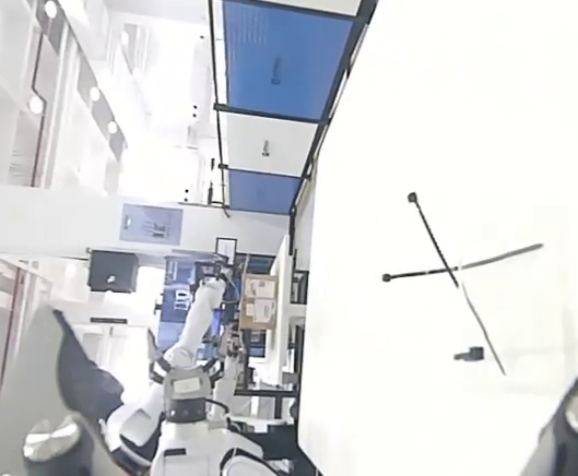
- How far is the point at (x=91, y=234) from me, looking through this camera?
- ~5.975 meters
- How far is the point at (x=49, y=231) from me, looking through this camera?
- ~5.925 meters
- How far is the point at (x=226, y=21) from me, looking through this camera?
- ~3.594 meters
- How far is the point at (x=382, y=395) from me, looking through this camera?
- ~0.427 meters
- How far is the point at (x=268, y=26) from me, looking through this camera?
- ~3.624 meters
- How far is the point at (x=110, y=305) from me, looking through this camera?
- ~7.258 meters
